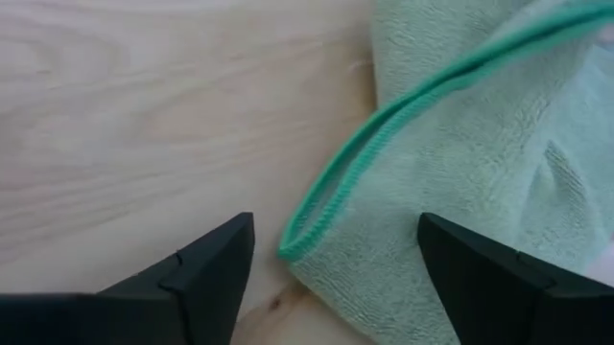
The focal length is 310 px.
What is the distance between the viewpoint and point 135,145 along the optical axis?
0.304ft

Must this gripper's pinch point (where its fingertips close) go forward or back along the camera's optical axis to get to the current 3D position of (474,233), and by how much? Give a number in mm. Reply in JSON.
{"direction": "back", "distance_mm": 22}

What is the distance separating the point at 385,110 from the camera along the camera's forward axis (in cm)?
11.7

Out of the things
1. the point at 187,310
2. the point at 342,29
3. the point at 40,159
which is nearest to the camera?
the point at 187,310

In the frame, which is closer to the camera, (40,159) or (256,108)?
(40,159)

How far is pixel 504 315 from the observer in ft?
0.221

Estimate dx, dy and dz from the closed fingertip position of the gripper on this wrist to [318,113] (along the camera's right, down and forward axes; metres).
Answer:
(-0.007, -0.043, 0.010)

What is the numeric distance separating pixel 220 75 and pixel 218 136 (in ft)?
0.080

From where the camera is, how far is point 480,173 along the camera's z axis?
11.4 centimetres

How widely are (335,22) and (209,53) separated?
0.060m

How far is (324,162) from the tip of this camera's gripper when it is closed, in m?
0.025

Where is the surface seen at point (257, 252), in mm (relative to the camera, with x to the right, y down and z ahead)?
(-16, 24, 95)

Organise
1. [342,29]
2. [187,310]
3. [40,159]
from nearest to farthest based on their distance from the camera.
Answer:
[187,310]
[40,159]
[342,29]

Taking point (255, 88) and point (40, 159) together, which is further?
point (255, 88)

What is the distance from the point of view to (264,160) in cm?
10.5

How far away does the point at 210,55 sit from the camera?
0.365ft

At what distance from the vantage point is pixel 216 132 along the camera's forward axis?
104 millimetres

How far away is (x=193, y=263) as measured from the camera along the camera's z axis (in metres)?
0.069

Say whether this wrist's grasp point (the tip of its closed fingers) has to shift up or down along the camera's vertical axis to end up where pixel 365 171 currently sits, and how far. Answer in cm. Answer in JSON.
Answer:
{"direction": "up", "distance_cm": 2.1}

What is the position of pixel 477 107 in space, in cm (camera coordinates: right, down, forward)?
(6.4, -2.6, 11.7)

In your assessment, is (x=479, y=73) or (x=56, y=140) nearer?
(x=56, y=140)

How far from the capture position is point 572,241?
0.433 feet

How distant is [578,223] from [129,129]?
177mm

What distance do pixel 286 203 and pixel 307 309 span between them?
0.034m

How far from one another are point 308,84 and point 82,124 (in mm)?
76

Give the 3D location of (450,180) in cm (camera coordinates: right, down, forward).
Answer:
(5.1, 0.2, 11.2)

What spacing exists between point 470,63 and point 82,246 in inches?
5.47
